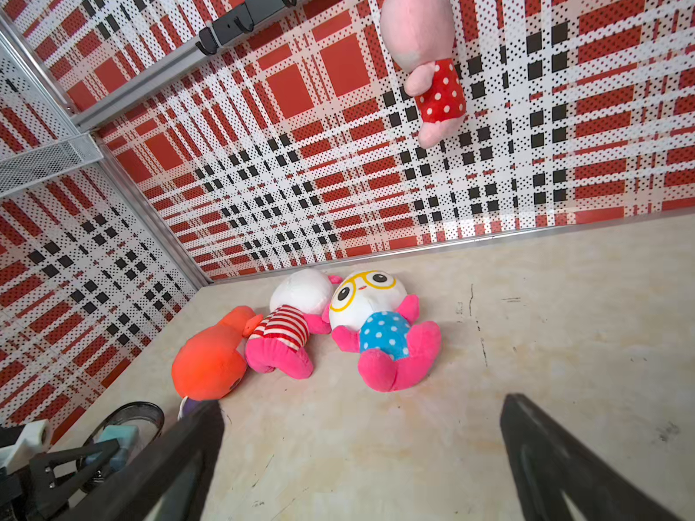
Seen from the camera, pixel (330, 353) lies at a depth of 475 mm.
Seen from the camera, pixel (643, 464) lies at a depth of 238 mm.
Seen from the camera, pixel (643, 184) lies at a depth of 448 mm.
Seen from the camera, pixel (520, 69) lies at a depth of 422 mm.
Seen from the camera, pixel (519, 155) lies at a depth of 494 mm.
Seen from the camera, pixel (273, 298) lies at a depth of 534 mm.
